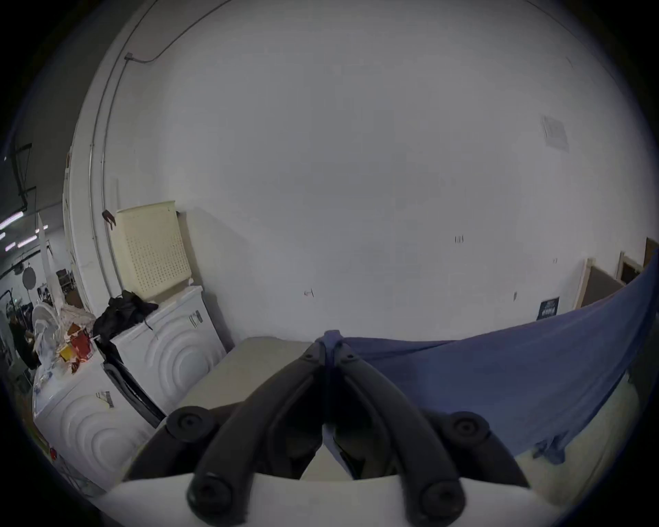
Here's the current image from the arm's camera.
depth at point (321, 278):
82cm.
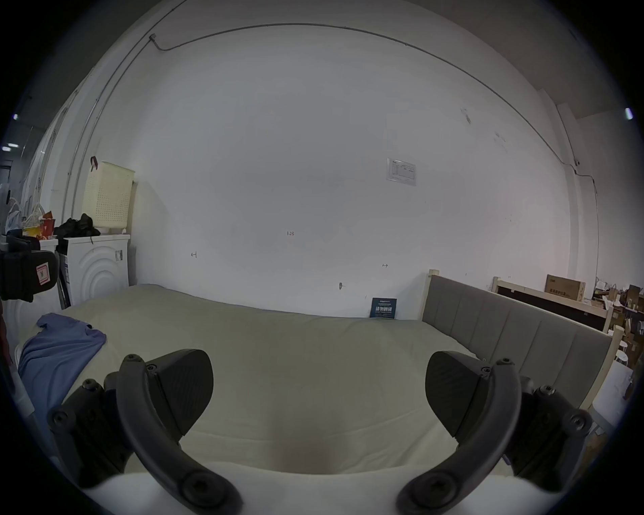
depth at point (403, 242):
116cm.
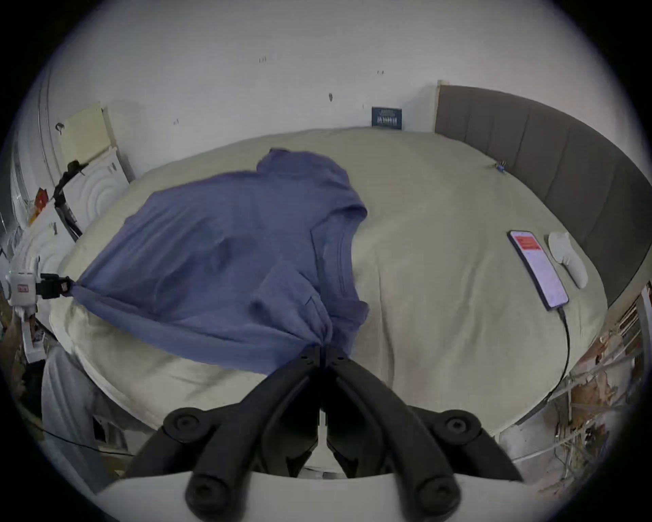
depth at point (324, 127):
90cm.
